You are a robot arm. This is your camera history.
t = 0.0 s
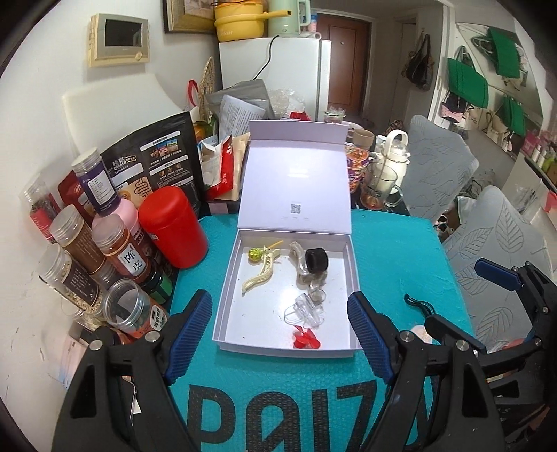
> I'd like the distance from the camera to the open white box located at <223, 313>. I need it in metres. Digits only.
0.321
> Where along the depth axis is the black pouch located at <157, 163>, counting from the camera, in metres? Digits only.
0.355
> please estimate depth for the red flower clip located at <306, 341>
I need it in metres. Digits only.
0.298
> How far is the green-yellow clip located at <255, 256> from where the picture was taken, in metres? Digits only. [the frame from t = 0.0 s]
0.407
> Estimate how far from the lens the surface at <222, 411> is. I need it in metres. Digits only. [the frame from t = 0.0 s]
0.238
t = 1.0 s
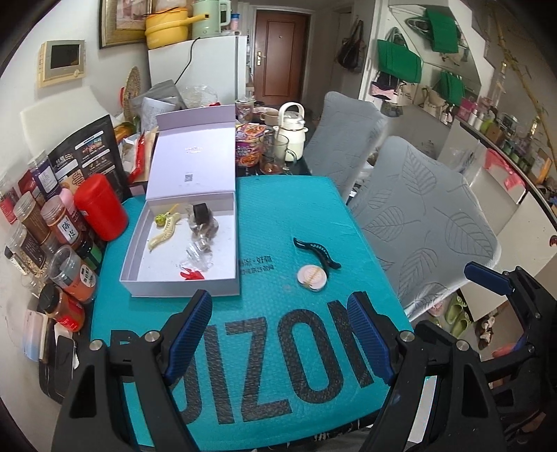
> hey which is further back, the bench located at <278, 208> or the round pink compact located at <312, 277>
bench
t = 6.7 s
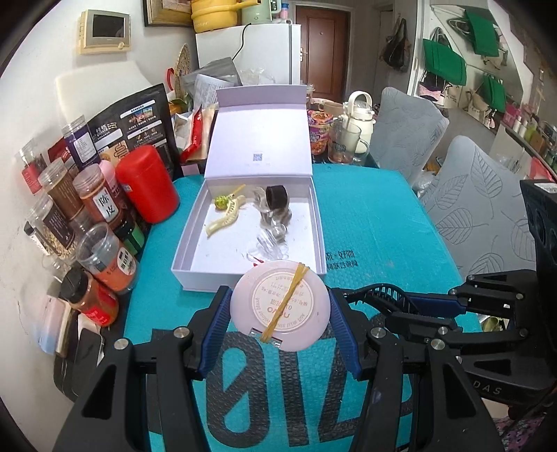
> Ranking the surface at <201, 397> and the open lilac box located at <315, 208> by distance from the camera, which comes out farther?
open lilac box located at <315, 208>
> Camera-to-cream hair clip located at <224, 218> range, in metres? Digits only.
0.393
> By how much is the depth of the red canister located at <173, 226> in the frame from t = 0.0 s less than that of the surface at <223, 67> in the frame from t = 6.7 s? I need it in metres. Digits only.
0.152
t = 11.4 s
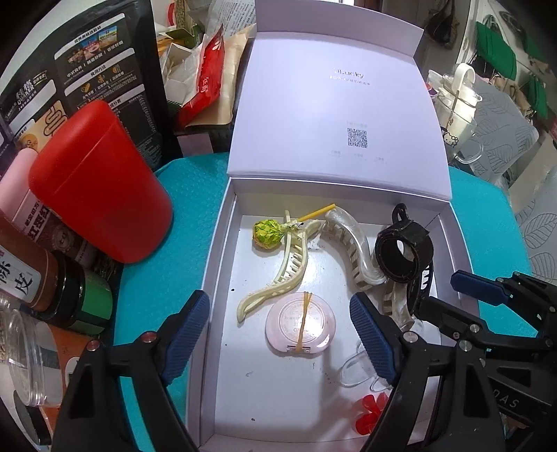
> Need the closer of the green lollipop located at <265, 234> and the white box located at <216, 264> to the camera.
white box
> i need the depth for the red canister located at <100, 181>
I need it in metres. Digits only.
0.116
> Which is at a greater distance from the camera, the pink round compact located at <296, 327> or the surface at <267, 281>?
surface at <267, 281>
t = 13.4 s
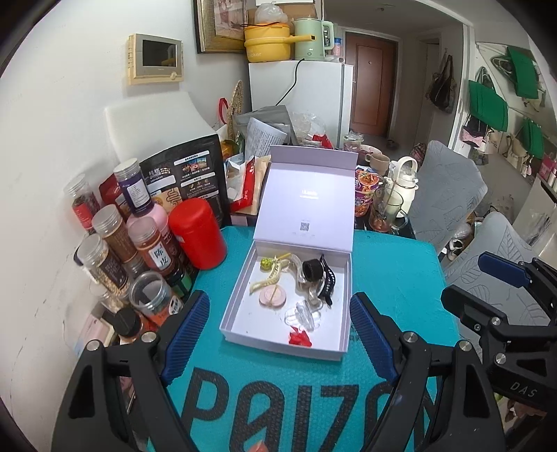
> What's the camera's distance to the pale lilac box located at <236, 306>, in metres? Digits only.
0.406
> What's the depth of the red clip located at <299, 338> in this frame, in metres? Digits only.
0.343
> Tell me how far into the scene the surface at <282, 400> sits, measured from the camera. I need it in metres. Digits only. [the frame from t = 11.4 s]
0.133
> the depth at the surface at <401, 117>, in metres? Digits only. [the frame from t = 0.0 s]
1.989
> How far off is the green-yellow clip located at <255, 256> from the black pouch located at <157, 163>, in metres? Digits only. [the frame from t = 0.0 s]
0.269
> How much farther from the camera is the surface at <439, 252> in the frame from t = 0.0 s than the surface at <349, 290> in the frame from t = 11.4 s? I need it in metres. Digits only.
0.235
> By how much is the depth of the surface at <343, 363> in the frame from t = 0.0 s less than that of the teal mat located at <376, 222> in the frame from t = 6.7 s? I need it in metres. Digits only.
0.112
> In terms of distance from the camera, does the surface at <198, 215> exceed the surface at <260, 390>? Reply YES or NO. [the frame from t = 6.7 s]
YES.
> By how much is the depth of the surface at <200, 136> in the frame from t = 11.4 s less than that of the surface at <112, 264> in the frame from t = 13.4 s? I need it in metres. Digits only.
0.060
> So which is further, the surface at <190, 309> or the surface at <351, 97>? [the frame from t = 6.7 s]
surface at <351, 97>
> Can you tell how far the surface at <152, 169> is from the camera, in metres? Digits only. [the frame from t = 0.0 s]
0.354
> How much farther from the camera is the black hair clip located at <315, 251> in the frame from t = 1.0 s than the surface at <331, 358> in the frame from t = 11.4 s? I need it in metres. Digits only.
0.278
